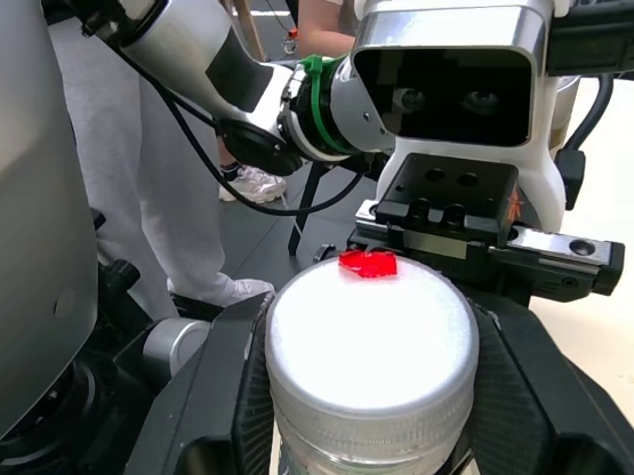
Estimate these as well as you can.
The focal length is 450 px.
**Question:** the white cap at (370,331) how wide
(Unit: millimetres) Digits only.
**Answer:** 35

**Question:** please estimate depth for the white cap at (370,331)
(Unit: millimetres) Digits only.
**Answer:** 78

